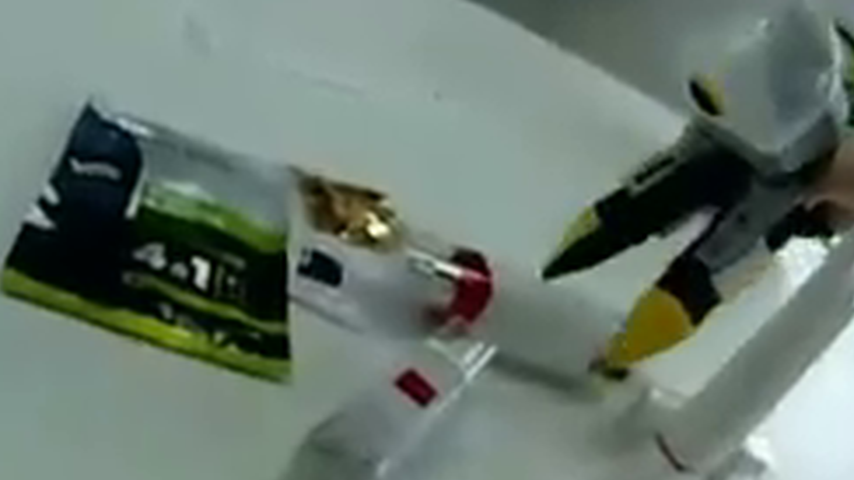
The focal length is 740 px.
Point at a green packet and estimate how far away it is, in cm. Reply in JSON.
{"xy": [152, 240], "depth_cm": 30.9}
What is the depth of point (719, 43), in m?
2.479
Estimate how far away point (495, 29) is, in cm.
113.3
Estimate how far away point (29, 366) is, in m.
0.233
